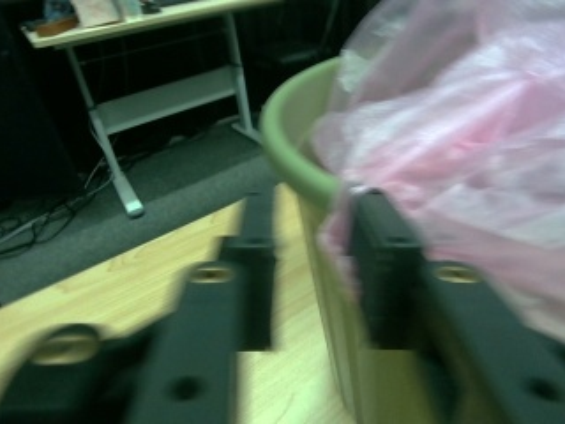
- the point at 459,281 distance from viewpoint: 7 cm
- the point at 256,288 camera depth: 8 cm
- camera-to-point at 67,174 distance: 157 cm
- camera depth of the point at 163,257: 41 cm
